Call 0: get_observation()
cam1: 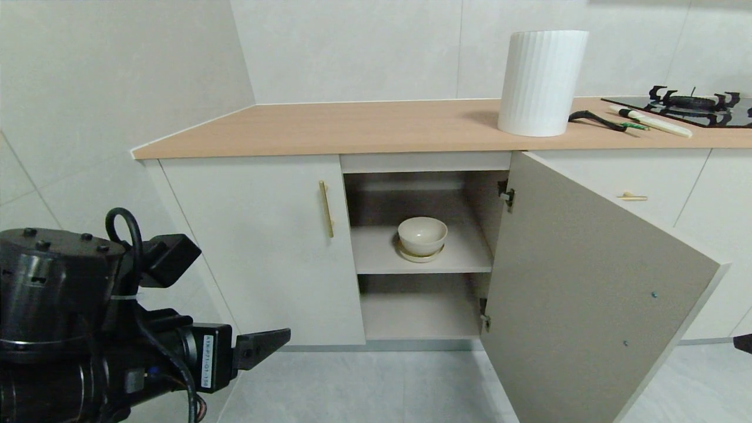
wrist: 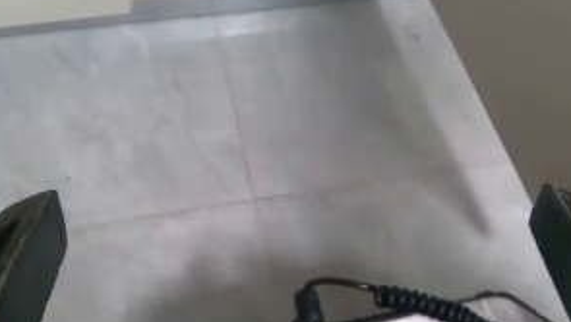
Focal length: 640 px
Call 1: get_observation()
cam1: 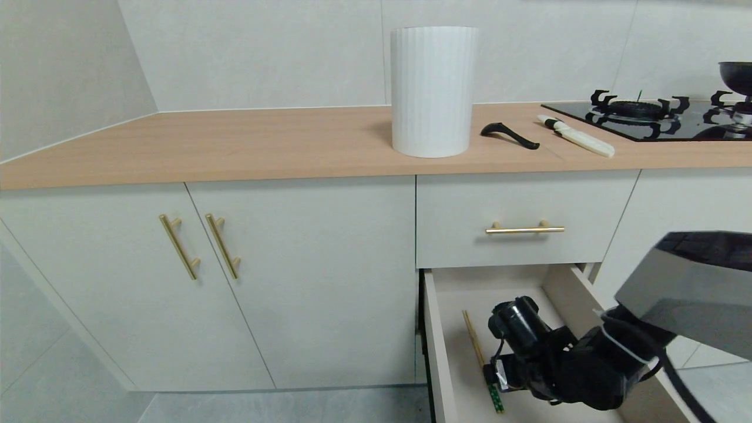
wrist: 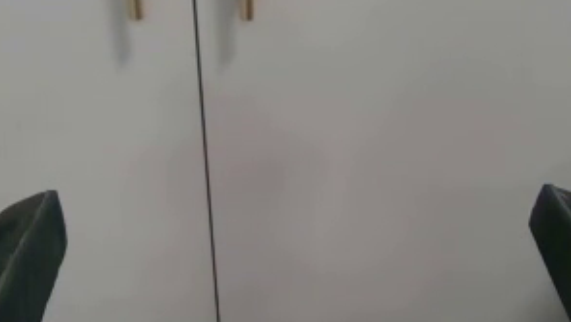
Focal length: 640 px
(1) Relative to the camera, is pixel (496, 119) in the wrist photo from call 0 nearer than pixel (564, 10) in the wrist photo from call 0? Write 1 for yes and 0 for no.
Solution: 0
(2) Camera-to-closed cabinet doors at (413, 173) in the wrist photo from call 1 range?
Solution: approximately 22.9 inches
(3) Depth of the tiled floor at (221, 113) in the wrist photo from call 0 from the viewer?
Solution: approximately 33.7 inches
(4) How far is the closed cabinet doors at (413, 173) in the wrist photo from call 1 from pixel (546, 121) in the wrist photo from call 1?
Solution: approximately 4.7 inches
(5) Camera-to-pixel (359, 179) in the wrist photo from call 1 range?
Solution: approximately 22.8 inches
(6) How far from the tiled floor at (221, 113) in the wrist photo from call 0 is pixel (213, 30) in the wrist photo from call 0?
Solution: approximately 4.8 inches
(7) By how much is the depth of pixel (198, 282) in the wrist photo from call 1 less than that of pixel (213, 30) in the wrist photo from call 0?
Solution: 9.9 inches
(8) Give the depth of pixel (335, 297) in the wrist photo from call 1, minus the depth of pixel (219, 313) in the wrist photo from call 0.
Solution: -4.3 inches
